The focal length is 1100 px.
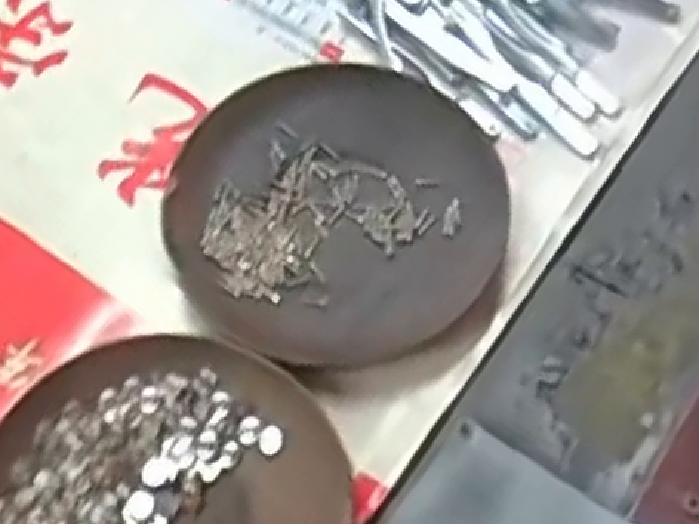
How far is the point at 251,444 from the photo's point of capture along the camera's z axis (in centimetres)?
35.1

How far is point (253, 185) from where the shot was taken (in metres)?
0.394

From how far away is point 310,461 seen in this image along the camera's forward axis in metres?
0.345

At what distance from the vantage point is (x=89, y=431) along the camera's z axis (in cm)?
35.1

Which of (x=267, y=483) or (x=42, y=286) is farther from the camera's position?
(x=42, y=286)

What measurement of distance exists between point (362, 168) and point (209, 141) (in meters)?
0.057

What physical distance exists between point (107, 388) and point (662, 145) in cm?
21.6

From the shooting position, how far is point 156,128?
0.414 metres

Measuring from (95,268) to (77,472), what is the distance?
7.8 cm

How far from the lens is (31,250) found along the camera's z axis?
39.1cm

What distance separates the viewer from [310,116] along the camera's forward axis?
40.5 cm

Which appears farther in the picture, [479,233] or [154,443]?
[479,233]

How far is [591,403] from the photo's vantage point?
1.211 ft

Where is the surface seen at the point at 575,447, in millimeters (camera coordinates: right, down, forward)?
(72, 59, 362)

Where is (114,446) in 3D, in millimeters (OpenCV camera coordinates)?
(-74, 58, 348)

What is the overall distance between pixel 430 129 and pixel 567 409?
0.111 m

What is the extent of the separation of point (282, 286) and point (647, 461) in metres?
0.131

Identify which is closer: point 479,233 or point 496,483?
point 496,483

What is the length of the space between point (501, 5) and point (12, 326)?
21.9 centimetres

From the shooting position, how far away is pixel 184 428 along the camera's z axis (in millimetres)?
352

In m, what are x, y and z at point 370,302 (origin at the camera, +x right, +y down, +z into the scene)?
(0.007, 0.014, 0.375)
